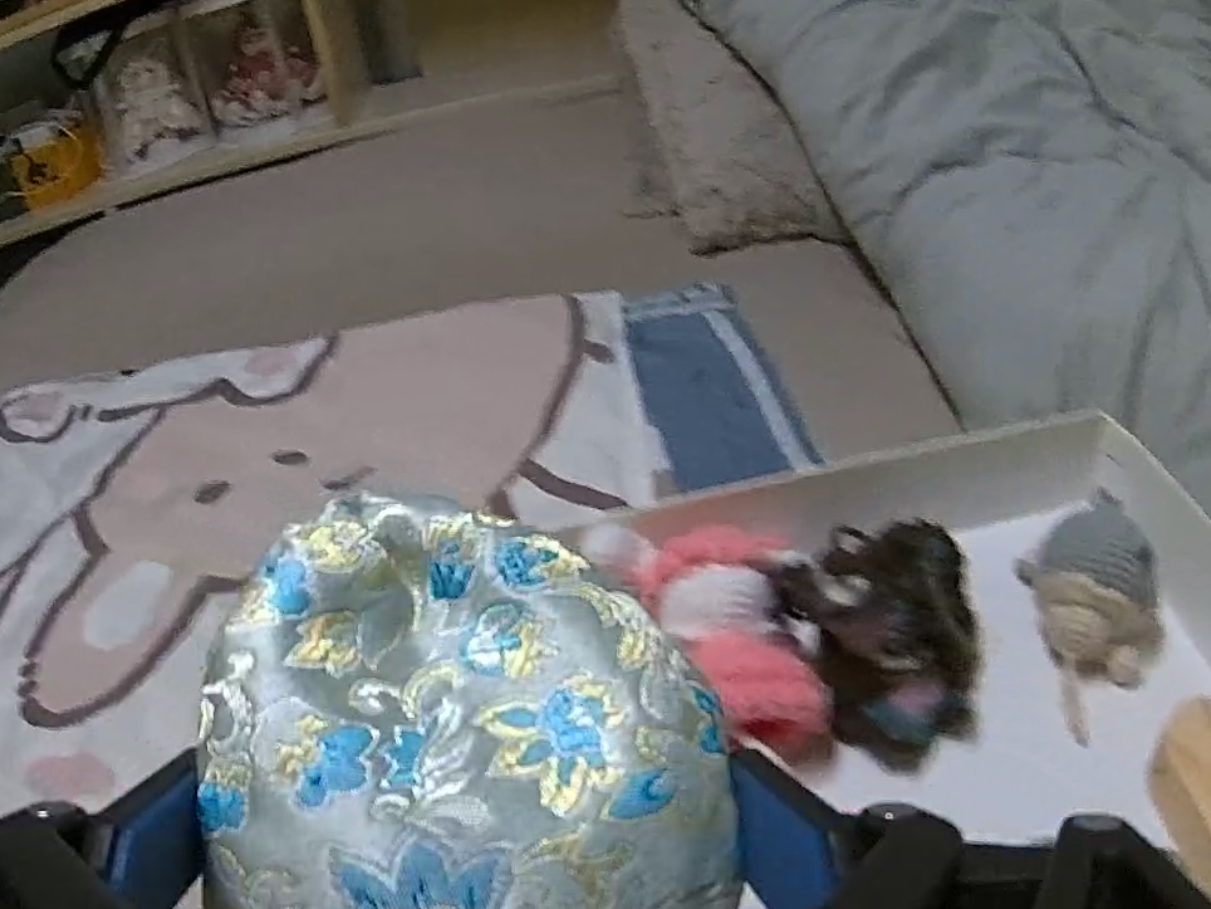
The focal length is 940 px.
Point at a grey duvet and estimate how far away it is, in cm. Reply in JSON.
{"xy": [1140, 145], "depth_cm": 43.3}
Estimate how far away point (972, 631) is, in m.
0.305
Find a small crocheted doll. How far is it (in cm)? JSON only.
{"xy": [1091, 576], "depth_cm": 29.6}
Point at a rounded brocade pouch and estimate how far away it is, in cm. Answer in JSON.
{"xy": [462, 798], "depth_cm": 11.1}
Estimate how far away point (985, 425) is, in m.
0.444
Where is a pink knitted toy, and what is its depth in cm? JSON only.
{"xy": [700, 582], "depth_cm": 34.7}
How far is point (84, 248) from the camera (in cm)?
103.3
